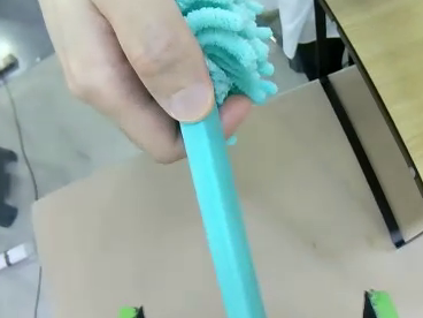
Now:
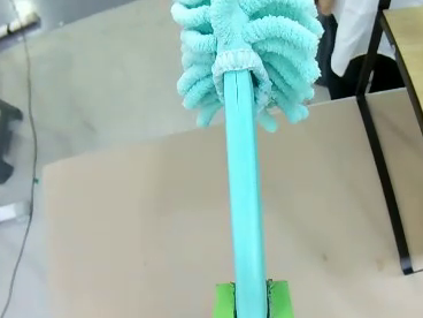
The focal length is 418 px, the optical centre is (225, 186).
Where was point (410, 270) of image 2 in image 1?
[402, 242]
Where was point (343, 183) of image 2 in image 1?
[319, 167]
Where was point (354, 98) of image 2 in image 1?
[318, 81]
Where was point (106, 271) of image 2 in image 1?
[105, 294]
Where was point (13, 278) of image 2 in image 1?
[35, 316]
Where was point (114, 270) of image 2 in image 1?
[113, 292]
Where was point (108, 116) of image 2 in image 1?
[99, 142]
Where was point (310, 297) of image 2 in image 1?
[306, 286]
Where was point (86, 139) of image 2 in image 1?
[82, 168]
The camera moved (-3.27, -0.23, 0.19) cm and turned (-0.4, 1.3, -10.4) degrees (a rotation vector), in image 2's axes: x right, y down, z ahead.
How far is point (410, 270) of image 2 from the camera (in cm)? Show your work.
Same point in image 1: (402, 242)
Lens distortion: too large to triangulate
Depth by eye ≈ 39.3 cm
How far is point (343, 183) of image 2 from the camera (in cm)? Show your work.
Same point in image 1: (319, 167)
Lens distortion: small
Corrected for the turn = (319, 167) rotated by (0.4, -1.3, 10.4) degrees = (311, 181)
Parallax in x = 311 − 343 = -32 px
Pixels from centre = 311 − 225 = 86 px
Depth = (focal length × move right − pixels from centre × move ahead) / parallax = (418 × (-3.27) − 86 × 0.19) / (-32) = (-1366.86 − 16.34) / (-32) = -1383.2 / (-32) = 43.2 cm
